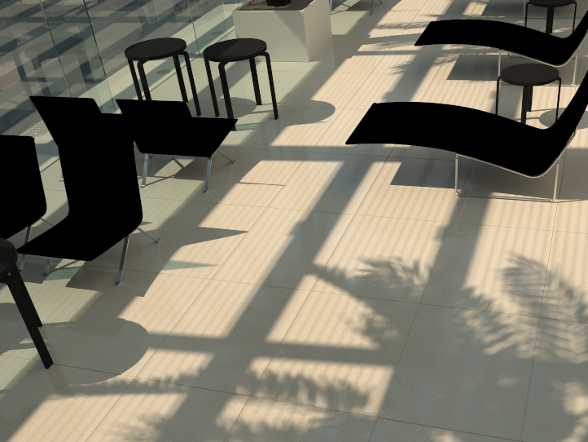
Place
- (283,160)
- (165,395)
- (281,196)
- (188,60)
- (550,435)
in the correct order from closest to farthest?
(550,435) < (165,395) < (281,196) < (283,160) < (188,60)

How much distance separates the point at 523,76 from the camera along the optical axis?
23.0 ft

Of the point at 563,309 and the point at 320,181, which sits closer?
the point at 563,309

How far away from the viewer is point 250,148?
7.56m

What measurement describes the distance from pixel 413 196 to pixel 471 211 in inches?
22.5

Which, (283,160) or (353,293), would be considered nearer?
(353,293)

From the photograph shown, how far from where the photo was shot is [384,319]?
4.82 metres

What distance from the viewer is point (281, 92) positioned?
8.88 metres

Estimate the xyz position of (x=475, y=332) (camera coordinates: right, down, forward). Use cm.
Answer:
(120, 73, 458)

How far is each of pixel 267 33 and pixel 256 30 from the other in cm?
15

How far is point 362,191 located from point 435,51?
12.6 feet

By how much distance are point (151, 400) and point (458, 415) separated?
6.23ft

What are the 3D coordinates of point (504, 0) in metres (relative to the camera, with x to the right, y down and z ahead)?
(3.24, -3.36, 11.26)

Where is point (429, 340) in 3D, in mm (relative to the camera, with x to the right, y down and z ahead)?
(890, 780, 4568)

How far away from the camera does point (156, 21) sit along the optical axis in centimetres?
951

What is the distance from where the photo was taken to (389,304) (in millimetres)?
4963

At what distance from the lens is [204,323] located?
16.6ft

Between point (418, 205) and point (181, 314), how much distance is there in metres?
2.27

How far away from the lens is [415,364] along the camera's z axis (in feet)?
14.4

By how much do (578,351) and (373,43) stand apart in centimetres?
671

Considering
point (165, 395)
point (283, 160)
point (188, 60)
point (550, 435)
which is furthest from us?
point (188, 60)

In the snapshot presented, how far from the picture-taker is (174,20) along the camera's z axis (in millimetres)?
9895

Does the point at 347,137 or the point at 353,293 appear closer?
the point at 353,293
